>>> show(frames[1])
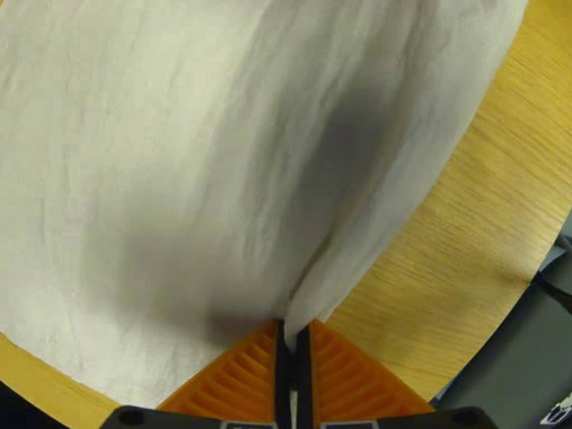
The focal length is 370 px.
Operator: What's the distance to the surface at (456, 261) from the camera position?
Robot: ~12.4 centimetres
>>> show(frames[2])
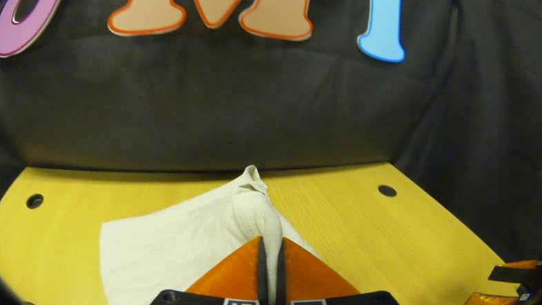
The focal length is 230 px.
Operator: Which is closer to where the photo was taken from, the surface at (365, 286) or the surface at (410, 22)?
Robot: the surface at (365, 286)
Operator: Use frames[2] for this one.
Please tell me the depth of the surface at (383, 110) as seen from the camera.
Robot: ~48.2 centimetres
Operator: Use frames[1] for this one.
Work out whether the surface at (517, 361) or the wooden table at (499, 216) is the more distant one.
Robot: the surface at (517, 361)
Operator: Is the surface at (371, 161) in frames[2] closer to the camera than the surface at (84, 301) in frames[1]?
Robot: nope
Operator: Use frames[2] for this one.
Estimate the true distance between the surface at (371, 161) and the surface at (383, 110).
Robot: ~18.0 centimetres
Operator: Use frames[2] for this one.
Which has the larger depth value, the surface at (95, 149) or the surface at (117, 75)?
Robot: the surface at (95, 149)
